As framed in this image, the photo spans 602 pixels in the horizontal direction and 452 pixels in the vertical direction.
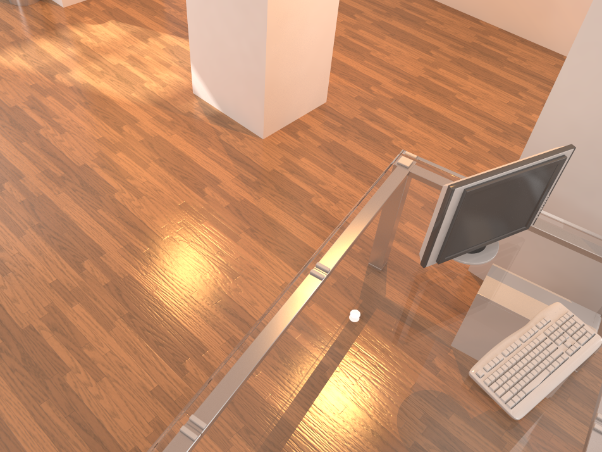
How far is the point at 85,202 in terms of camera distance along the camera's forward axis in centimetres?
313

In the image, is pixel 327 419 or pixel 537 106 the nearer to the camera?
pixel 327 419

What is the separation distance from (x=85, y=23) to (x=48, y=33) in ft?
0.99

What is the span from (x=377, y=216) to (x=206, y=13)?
1.93 metres

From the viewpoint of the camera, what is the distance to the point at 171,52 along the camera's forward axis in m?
4.28

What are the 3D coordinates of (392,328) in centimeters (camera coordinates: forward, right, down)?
(182, 30, 33)

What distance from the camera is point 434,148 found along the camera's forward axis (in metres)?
3.70

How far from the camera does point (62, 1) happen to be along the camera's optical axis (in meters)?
4.60

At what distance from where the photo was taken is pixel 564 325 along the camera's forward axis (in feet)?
6.06

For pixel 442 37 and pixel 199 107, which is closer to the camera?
pixel 199 107

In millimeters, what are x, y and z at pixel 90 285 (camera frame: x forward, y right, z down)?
(2751, -1034, 291)

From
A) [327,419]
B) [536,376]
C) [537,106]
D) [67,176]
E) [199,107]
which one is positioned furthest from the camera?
[537,106]

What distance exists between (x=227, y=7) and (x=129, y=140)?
40.3 inches

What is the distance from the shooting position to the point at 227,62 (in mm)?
3472

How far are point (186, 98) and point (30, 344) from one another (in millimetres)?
2014

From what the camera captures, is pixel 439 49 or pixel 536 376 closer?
pixel 536 376

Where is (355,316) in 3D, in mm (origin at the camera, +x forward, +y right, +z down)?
(1842, 179, 297)

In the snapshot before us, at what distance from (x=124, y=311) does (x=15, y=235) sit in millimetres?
794

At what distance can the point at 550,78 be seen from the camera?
442 centimetres

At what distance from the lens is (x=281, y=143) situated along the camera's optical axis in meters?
3.62

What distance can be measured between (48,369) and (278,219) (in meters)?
1.38

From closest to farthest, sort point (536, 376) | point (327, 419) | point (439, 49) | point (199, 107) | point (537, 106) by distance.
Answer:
1. point (327, 419)
2. point (536, 376)
3. point (199, 107)
4. point (537, 106)
5. point (439, 49)

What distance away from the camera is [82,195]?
10.4ft
